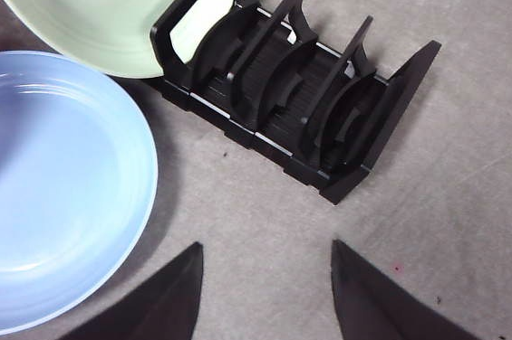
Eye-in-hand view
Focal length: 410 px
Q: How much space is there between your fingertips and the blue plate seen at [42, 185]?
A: I'd put it at 239 millimeters.
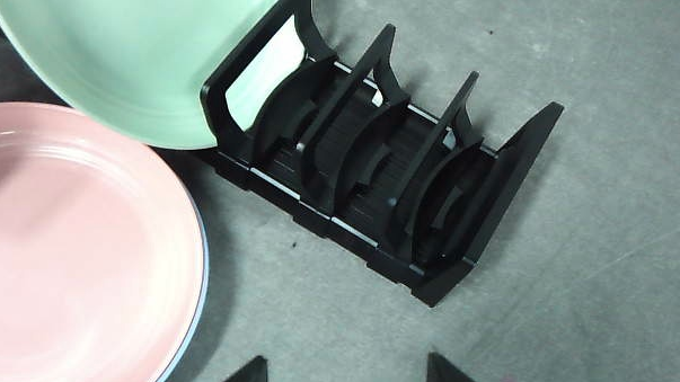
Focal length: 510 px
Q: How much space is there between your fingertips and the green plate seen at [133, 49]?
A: I'd put it at 254 millimeters.
